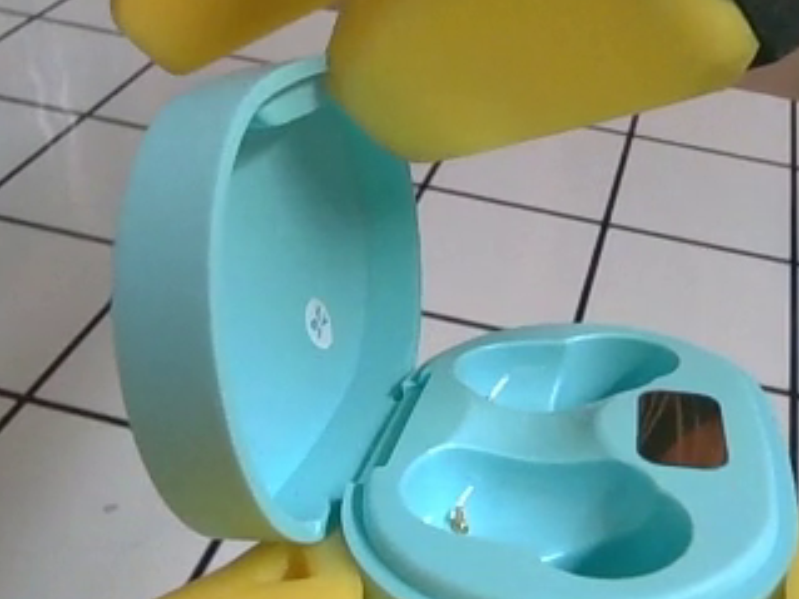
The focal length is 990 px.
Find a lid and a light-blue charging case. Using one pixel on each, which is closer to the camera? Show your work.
Lid: at (264, 309), depth ≈ 9.6 cm
Light-blue charging case: at (577, 592), depth ≈ 7.1 cm
Compare the depths: 7.1 < 9.6
Closer: light-blue charging case
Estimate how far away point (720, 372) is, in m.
0.103
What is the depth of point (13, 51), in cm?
60.9
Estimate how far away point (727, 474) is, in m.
0.085
